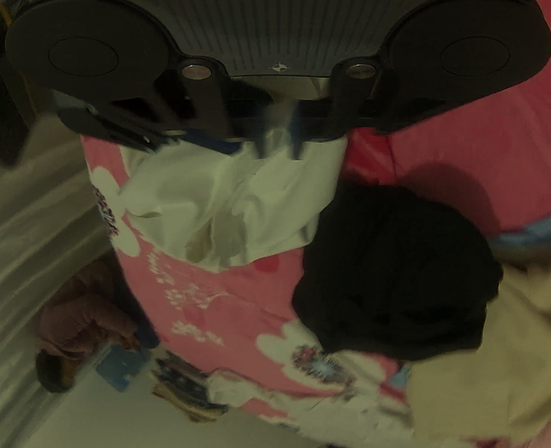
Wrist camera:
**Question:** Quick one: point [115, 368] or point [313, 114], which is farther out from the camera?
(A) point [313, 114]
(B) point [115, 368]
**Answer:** B

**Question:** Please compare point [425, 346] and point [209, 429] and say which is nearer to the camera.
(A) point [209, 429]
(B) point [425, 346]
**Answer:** B

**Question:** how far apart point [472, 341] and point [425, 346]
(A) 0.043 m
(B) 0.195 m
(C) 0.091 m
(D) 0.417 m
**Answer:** A

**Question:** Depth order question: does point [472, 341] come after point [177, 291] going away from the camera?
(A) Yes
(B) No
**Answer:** B

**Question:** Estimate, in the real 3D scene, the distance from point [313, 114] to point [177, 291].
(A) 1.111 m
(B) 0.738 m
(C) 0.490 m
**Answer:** C

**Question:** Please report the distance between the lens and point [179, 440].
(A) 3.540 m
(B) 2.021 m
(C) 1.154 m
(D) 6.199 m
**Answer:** C

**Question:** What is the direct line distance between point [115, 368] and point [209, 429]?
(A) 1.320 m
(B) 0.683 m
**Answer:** B

